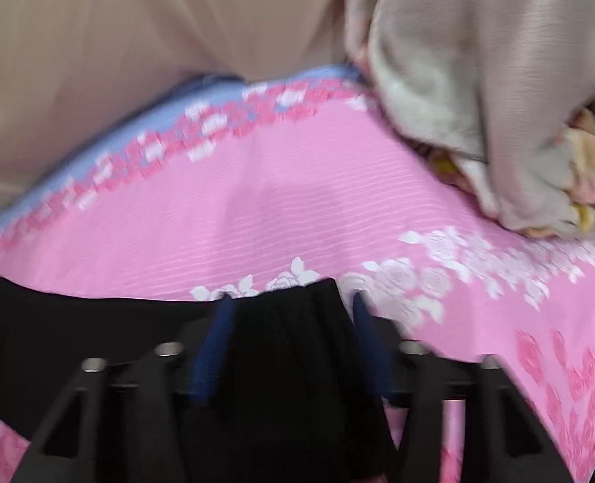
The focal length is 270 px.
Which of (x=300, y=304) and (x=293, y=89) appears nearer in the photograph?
(x=300, y=304)

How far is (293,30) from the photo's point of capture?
265 mm

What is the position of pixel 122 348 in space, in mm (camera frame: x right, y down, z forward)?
(-114, 73, 142)

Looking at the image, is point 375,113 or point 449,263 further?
point 375,113

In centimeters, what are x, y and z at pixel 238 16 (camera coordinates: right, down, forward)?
(-7.0, -27.2, 24.0)

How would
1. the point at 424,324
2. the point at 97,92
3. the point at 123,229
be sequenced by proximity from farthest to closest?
1. the point at 97,92
2. the point at 123,229
3. the point at 424,324

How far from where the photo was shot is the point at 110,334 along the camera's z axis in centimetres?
14.8

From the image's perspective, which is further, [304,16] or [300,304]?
[304,16]

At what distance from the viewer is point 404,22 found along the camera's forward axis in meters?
0.154

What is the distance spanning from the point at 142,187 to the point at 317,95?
224mm

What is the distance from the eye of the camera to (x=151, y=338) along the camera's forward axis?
14.4 cm

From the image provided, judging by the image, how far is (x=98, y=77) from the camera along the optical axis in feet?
0.857

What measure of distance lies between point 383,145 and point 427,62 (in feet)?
0.275

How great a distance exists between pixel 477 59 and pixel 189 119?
0.345 meters

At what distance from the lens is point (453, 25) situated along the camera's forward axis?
0.131 m

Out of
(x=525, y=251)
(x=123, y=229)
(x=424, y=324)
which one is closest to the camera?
(x=424, y=324)

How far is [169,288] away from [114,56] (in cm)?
34.1

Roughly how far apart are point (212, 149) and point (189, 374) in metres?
0.250

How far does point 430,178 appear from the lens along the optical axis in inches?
7.30

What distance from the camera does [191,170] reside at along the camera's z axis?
256mm

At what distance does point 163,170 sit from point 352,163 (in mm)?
208

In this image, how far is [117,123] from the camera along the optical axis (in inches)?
14.67

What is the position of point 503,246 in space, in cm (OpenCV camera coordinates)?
(15.8, 0.6, 16.5)
